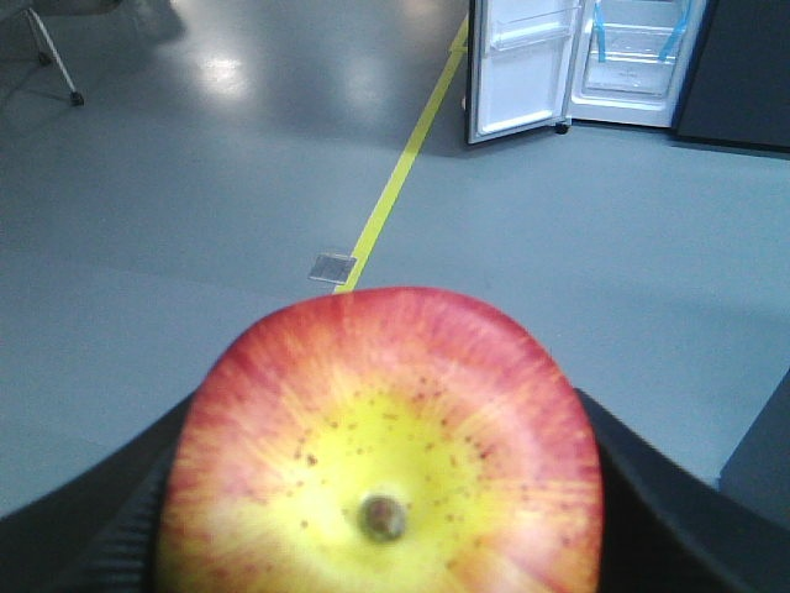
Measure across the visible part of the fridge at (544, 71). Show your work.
Actual span ≈ 75.5 cm
Edge pixels: (468, 71), (685, 71)
Span in pixels = 685 - 468 = 217 px
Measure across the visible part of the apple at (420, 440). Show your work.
Actual span ≈ 6.0 cm
Edge pixels: (180, 440), (594, 440)
Span in pixels = 594 - 180 = 414 px
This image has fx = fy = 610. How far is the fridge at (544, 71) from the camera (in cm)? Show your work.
Depth = focal length × actual span / span in pixels = 610 × 75.5 / 217 = 212.2 cm
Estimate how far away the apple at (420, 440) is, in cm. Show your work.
Depth = focal length × actual span / span in pixels = 610 × 6.0 / 414 = 8.8 cm
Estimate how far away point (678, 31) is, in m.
2.02
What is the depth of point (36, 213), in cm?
211.9
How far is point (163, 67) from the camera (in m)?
2.87
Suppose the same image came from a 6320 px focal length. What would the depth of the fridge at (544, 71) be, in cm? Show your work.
Depth = focal length × actual span / span in pixels = 6320 × 75.5 / 217 = 2198.9 cm
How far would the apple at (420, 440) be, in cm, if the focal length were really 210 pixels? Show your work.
Depth = focal length × actual span / span in pixels = 210 × 6.0 / 414 = 3.0 cm
